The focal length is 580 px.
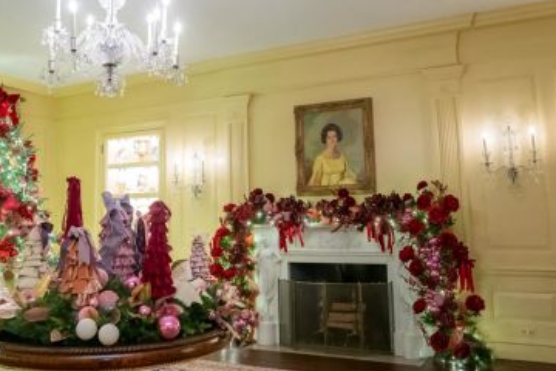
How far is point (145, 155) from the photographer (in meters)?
6.91

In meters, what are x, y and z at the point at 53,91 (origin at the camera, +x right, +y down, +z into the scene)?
(-2.94, -1.22, 7.28)

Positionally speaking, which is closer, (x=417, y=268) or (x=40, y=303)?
(x=40, y=303)

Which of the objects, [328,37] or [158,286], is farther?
[328,37]

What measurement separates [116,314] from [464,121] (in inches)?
154

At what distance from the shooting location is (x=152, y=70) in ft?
11.8

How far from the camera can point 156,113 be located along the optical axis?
22.2ft

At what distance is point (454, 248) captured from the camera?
4.85 meters

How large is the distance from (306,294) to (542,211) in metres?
2.17

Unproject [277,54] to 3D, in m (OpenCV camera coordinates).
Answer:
(-0.01, -1.37, 6.01)

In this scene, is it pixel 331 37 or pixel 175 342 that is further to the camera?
pixel 331 37

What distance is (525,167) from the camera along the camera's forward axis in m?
5.11

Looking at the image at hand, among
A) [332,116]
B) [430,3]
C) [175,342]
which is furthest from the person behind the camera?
[332,116]

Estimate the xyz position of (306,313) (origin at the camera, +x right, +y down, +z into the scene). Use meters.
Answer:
(0.25, 1.18, 5.61)

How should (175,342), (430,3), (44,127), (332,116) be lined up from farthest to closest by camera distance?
(44,127) > (332,116) > (430,3) > (175,342)

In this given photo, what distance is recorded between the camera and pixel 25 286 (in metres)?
2.54

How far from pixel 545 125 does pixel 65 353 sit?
14.2 feet

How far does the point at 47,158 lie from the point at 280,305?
3667mm

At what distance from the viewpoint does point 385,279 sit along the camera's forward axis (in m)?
5.39

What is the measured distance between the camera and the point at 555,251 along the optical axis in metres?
4.99

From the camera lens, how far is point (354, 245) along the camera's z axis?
18.0 feet

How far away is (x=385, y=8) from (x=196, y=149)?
8.58 feet

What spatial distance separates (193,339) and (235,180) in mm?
3800
